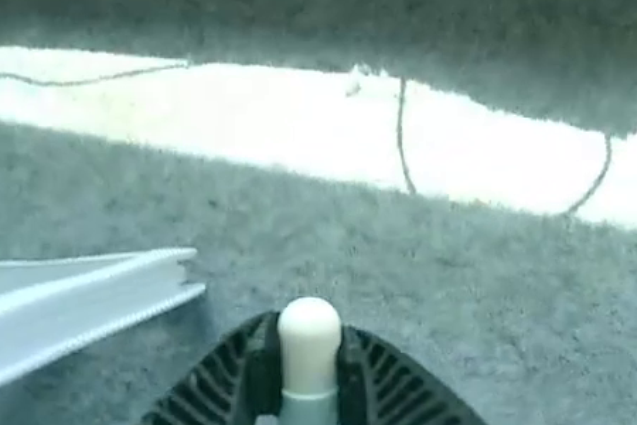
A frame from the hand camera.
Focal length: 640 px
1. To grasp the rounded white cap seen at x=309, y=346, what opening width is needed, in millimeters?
~11 mm
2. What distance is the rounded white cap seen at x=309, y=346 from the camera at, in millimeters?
~119 mm
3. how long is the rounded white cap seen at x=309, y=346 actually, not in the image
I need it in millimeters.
~18 mm
